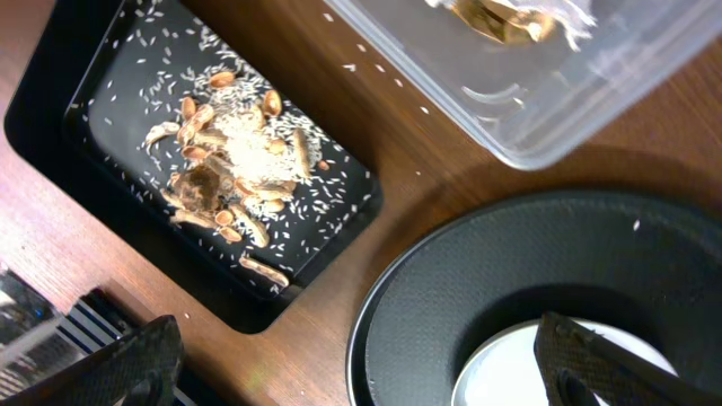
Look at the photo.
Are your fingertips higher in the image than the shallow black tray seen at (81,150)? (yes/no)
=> No.
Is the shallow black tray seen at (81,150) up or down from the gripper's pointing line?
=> Down.
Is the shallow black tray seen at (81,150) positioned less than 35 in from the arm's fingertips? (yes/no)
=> Yes.
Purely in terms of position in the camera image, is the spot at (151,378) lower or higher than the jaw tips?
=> Lower.
